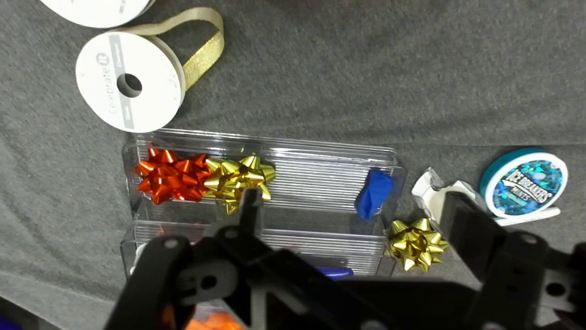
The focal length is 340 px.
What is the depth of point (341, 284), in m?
0.090
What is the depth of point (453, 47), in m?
0.281
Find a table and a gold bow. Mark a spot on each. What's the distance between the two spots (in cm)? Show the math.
Table: pixel (366, 82), depth ≈ 29.4 cm
Gold bow: pixel (417, 244), depth ≈ 36.5 cm
Offset across the image ≈ 17.4 cm
Depth offset = 36.5 - 29.4 = 7.1 cm
Straight-line distance = √(offset across the image² + depth offset²) = √(17.4² + 7.1²) = 18.8 cm
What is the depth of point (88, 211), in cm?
35.9
